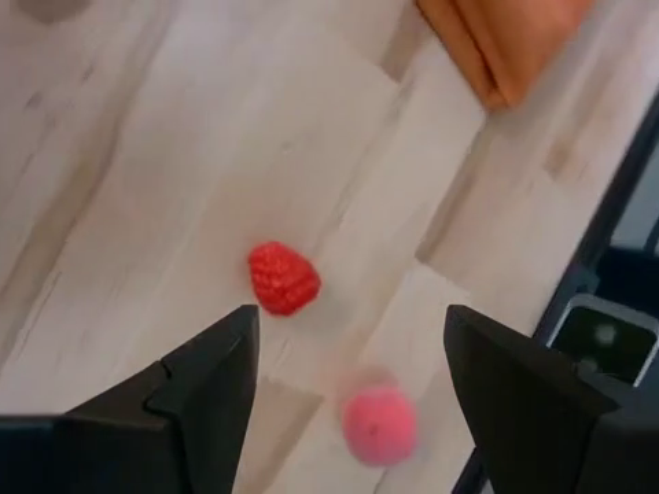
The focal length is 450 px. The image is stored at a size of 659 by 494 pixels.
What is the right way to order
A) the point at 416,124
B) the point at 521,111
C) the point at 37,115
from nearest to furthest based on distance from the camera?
the point at 37,115 → the point at 416,124 → the point at 521,111

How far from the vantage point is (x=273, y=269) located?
155 mm

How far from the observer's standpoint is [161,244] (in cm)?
14.8

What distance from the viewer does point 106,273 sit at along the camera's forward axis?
0.467 ft

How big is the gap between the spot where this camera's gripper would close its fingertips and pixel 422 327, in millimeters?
102

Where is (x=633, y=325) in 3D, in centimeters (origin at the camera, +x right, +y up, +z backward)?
(13.8, -3.6, -20.3)

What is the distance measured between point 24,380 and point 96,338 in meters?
0.025

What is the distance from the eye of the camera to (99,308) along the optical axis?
14.3cm

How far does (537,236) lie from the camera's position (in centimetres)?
22.5

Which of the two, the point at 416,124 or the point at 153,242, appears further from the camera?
the point at 416,124

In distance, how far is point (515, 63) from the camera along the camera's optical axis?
183mm

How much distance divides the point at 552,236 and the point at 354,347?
0.397ft

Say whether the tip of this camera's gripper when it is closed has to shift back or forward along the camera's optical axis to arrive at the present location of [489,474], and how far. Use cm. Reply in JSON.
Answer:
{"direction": "back", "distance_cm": 2.3}

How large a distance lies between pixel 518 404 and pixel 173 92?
0.425 ft

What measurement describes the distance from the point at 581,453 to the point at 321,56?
143mm

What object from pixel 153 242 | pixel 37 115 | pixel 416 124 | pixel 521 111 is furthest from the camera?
pixel 521 111

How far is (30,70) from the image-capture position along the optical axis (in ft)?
0.406

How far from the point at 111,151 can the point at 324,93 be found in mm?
76

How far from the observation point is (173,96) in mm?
141

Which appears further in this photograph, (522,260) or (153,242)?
(522,260)

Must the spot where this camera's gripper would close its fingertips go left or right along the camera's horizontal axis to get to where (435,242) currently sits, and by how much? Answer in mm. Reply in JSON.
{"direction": "right", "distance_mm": 39}

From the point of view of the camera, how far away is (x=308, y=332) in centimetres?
17.9

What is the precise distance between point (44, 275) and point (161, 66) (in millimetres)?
74

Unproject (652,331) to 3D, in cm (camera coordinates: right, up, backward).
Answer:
(14.3, -3.7, -19.7)

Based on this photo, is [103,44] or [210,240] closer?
[103,44]

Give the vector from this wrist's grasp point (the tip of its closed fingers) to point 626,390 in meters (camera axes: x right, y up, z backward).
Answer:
(0.036, -0.001, 0.043)

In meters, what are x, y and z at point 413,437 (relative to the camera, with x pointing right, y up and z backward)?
(0.035, -0.078, -0.182)
